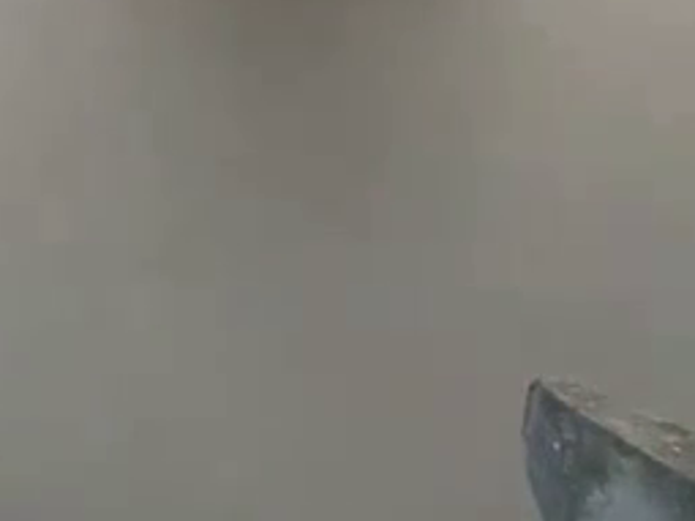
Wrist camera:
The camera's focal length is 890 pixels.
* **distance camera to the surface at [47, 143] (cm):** 23.1
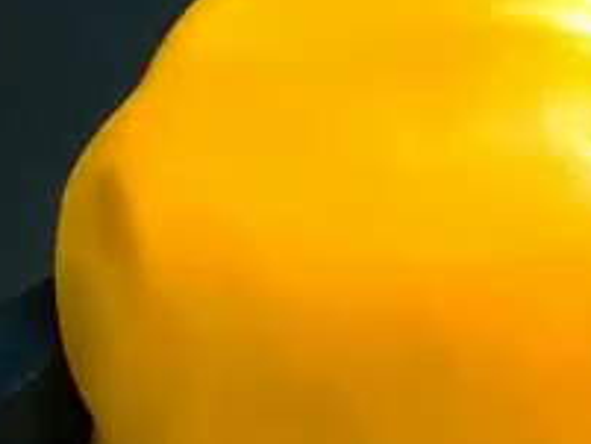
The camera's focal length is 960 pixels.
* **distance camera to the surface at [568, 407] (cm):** 6.6
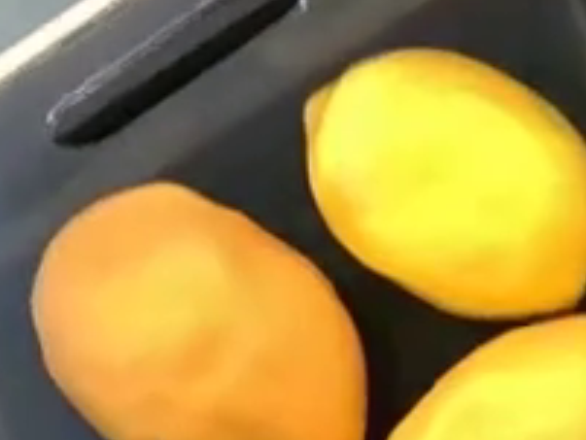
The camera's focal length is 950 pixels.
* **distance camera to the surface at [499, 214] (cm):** 17.1
